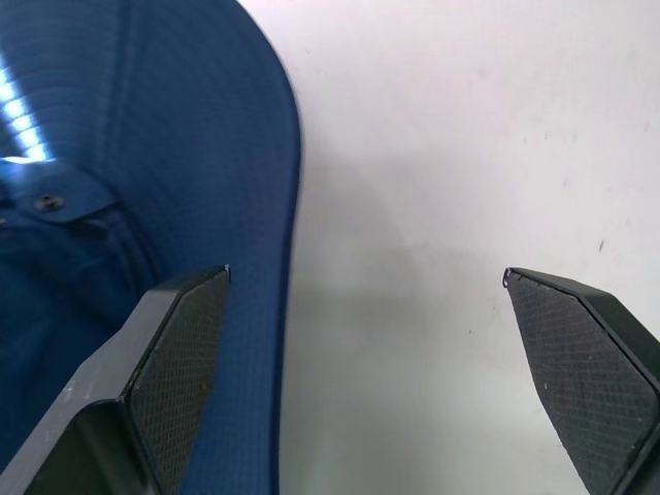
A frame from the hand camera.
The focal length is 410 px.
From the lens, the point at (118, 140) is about 16.4 cm away.
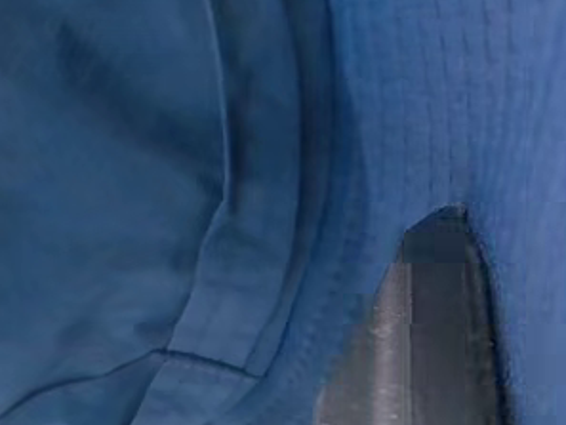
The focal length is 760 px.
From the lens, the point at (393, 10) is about 10.3 cm away.
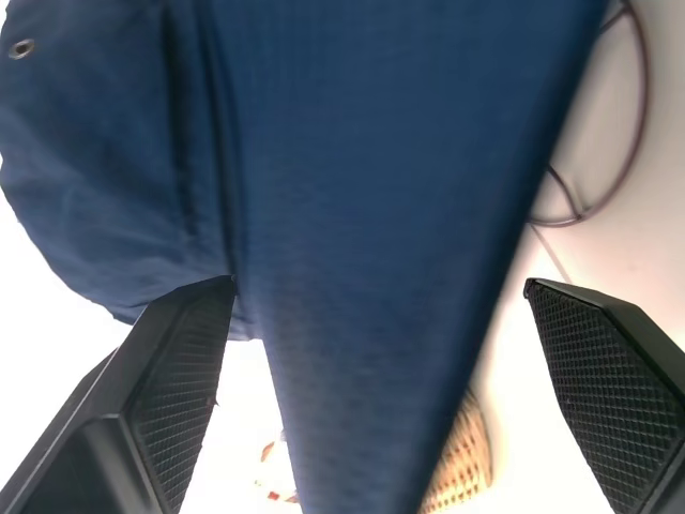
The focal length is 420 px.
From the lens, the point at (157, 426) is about 6.3 cm away.
